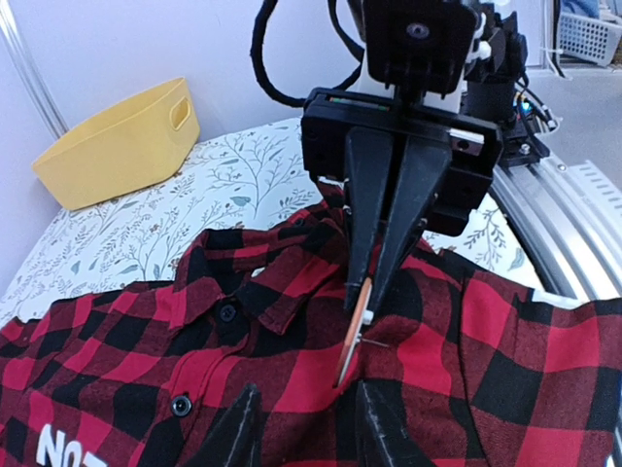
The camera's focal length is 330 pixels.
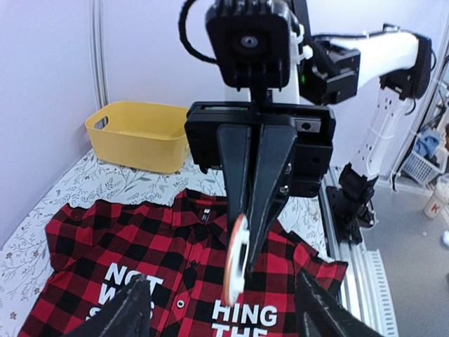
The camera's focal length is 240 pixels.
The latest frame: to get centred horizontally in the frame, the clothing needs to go right.
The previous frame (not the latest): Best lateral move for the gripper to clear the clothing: left.
